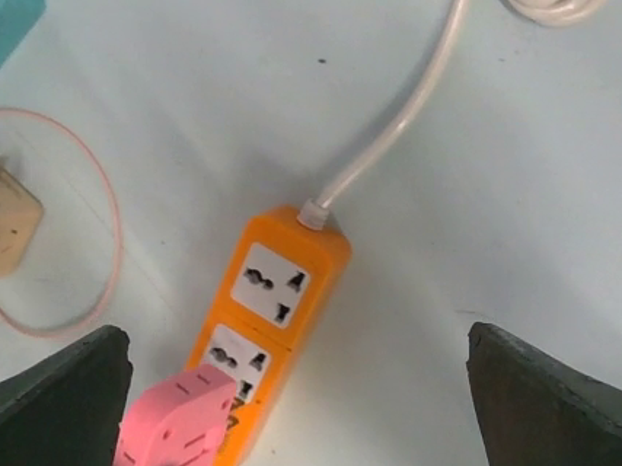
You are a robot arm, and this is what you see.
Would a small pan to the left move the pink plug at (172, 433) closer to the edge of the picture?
no
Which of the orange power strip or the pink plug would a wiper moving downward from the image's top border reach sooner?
the orange power strip
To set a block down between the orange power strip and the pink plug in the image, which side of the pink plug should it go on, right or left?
right
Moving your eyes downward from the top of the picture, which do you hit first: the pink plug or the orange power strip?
the orange power strip
